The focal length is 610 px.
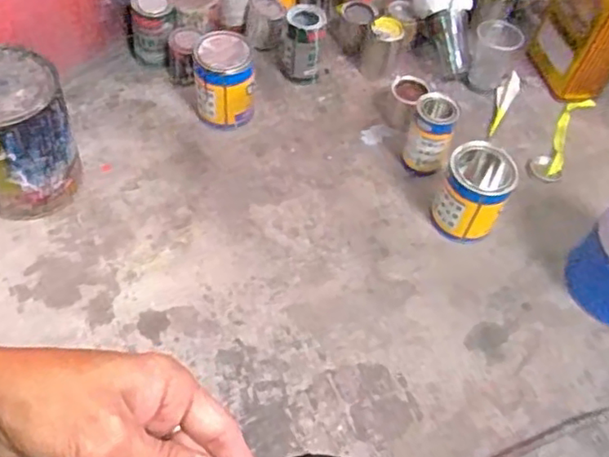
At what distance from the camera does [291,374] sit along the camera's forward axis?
2.743 feet

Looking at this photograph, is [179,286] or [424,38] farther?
[424,38]

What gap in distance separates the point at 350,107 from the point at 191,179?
1.114ft

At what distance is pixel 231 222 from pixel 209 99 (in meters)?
0.23

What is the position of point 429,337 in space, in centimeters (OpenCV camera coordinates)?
(18.1, 15.7, 88.4)

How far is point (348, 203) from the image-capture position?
1022 mm

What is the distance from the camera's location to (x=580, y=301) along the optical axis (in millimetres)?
928

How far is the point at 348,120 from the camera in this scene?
113.1 centimetres

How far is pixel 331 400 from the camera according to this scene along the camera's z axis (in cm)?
82.0

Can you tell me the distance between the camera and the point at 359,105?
1151mm

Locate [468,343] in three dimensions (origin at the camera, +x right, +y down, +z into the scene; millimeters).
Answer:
(235, 165, 881)

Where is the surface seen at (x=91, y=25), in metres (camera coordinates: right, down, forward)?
(-0.368, -0.351, 1.063)

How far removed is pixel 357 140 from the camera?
3.621ft

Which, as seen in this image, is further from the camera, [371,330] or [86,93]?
[86,93]

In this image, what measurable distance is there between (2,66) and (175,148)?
11.61 inches

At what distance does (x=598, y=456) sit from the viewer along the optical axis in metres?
0.80

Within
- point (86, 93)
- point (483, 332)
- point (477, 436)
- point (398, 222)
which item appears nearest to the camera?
point (477, 436)

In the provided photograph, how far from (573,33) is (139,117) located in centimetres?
82.6

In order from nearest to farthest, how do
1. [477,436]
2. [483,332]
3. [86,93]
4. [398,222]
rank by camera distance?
1. [477,436]
2. [483,332]
3. [398,222]
4. [86,93]

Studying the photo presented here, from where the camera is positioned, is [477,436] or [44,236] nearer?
[477,436]

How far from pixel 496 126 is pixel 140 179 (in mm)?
656

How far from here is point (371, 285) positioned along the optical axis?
0.93 meters

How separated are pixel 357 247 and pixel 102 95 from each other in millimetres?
541
